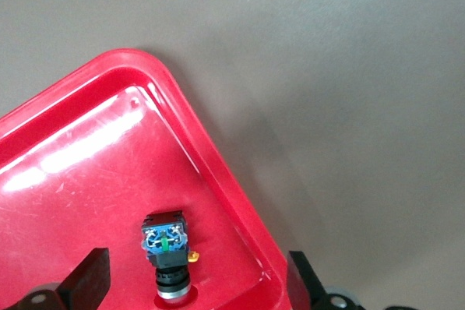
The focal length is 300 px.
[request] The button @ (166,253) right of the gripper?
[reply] No.
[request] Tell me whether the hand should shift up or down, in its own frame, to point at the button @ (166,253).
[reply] Down.
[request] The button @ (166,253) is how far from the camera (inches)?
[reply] About 9.5 inches.
